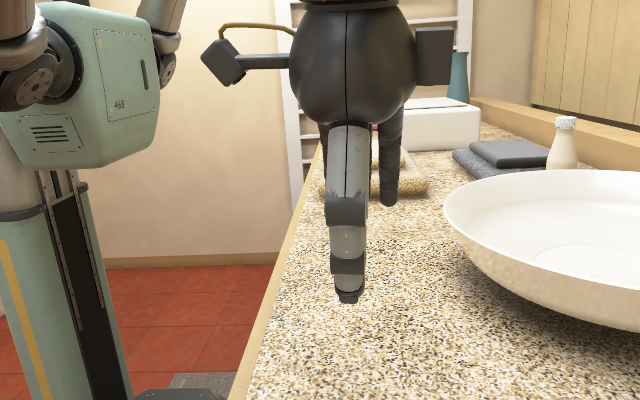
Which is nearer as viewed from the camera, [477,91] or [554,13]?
[554,13]

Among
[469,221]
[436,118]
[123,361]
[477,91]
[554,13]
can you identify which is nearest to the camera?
[469,221]

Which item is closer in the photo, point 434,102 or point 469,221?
point 469,221

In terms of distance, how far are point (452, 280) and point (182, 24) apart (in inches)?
88.20

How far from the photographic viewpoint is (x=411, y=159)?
1090mm

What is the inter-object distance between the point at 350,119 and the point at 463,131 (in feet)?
3.917

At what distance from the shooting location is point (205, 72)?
94.32 inches

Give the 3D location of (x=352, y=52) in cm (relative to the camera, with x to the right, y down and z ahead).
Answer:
(1.6, -7.5, 22.0)

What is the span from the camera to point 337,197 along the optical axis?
0.232 metres

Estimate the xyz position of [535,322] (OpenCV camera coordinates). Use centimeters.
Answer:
(23.4, 13.3, 47.1)

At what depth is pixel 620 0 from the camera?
1.534m

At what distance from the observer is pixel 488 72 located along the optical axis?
2.310 metres

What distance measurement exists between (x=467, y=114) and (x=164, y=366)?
1545 millimetres

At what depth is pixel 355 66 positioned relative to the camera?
22.1cm

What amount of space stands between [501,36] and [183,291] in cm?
219.8

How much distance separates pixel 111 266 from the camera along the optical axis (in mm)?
2792

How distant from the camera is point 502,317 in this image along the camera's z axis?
484 mm

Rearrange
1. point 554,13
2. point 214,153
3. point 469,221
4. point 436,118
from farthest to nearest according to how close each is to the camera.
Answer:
point 214,153, point 554,13, point 436,118, point 469,221

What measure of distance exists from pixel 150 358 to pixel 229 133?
1.249m

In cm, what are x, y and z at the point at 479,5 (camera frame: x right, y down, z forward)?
(81.5, -99.4, 221.7)

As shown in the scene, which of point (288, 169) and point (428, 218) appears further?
point (288, 169)

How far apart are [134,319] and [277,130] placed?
4.097 feet

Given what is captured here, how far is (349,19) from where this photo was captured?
0.223 m
